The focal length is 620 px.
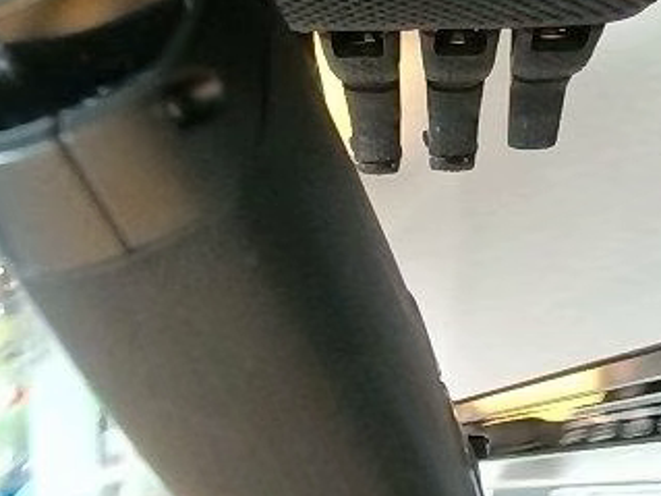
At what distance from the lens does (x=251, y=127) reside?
0.06 m

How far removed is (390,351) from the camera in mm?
77

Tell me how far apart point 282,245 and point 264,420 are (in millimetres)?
21

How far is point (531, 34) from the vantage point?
11.6cm

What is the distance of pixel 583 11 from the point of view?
79 millimetres

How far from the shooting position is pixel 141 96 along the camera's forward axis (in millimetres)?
55

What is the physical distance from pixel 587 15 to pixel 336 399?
0.06 metres

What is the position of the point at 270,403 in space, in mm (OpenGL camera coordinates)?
(-7, -18, -70)

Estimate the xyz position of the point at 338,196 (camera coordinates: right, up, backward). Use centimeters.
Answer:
(0.1, 0.6, -7.1)

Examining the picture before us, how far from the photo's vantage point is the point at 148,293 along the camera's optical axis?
0.204 feet

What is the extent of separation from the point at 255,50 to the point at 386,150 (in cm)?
9.6

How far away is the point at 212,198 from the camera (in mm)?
59

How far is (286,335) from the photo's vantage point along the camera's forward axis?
0.07 m

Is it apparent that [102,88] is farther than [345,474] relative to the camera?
No

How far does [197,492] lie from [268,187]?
45 mm

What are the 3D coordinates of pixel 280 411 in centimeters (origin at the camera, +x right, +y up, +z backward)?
(-0.6, -1.9, -7.1)

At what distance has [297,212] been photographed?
0.214 ft
